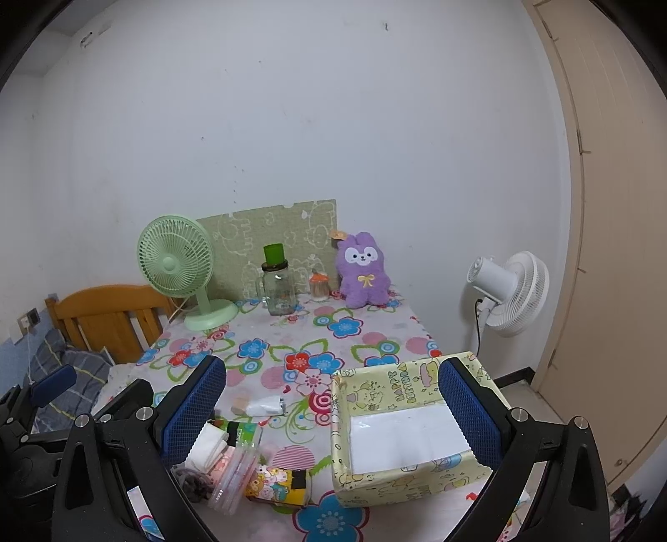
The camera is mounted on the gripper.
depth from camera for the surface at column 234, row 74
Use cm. 55.0cm
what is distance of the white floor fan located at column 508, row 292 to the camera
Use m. 0.656m
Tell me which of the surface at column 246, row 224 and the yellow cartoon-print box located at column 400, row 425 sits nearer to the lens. the yellow cartoon-print box located at column 400, row 425
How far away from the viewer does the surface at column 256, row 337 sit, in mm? 591mm
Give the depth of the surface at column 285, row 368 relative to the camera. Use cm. 47.8cm
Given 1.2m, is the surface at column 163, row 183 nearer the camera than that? yes
